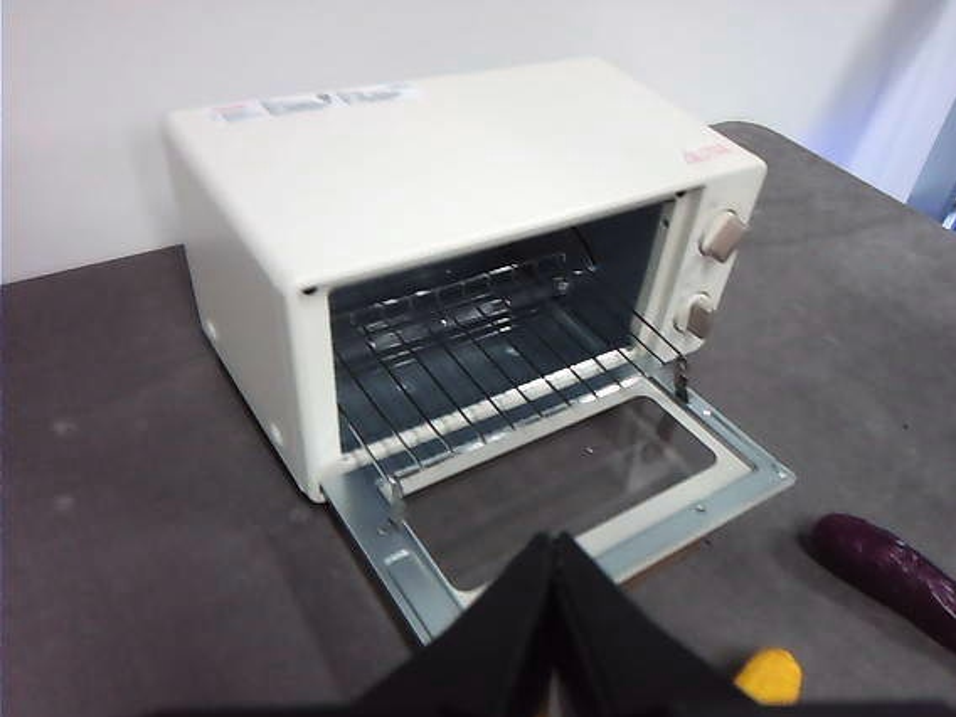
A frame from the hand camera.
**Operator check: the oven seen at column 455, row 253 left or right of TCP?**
Left.

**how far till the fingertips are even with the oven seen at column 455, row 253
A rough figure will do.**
0.33 m.

